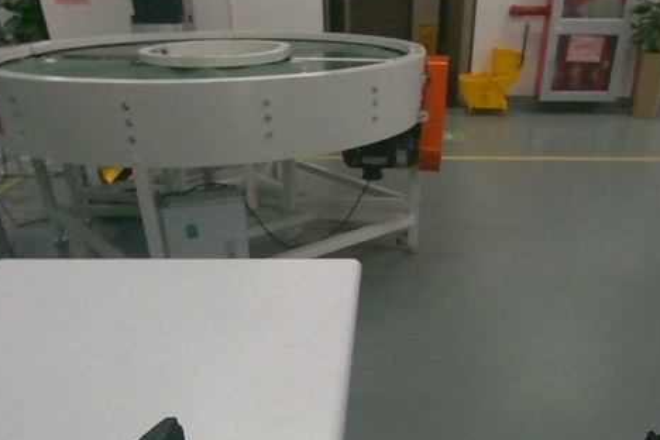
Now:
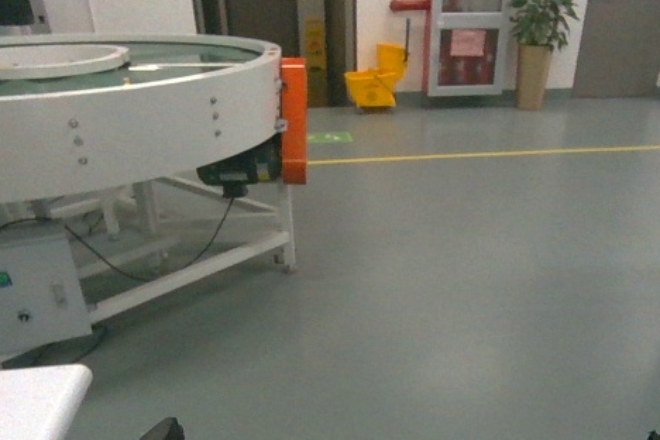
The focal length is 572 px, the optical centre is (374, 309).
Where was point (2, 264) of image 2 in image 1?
[192, 219]
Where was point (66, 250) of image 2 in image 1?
[242, 211]
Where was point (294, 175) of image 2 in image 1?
[429, 162]
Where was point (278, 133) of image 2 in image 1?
[419, 123]
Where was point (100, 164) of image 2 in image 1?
[281, 138]
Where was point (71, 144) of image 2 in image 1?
[262, 120]
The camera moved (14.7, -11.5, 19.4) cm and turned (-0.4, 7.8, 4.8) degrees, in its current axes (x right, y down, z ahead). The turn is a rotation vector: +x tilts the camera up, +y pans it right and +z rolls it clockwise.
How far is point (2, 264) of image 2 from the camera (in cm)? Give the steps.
Match in image 1: (192, 219)
Lens distortion: small
With the camera's turn undone = (192, 219) rotated by (0.4, -7.8, -4.8) degrees = (94, 230)
Disparity in x = 94 - 2 = 92 px
Pixels from centre = 94 - 374 = -280 px
Depth = (focal length * move right - pixels from centre * move ahead) / disparity = (572 * 14.7 - (-280) * 19.4) / 92 = (8408.4 - (-5432)) / 92 = 13840.4 / 92 = 150.4 cm
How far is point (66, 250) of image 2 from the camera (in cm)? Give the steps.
Match in image 1: (242, 211)
Lens distortion: small
With the camera's turn undone = (242, 211) rotated by (0.4, -7.8, -4.8) degrees = (148, 218)
Disparity in x = 148 - 66 = 82 px
Pixels from centre = 148 - 374 = -226 px
Depth = (focal length * move right - pixels from centre * move ahead) / disparity = (572 * 14.7 - (-226) * 19.4) / 82 = (8408.4 - (-4384.4)) / 82 = 12792.8 / 82 = 156.0 cm
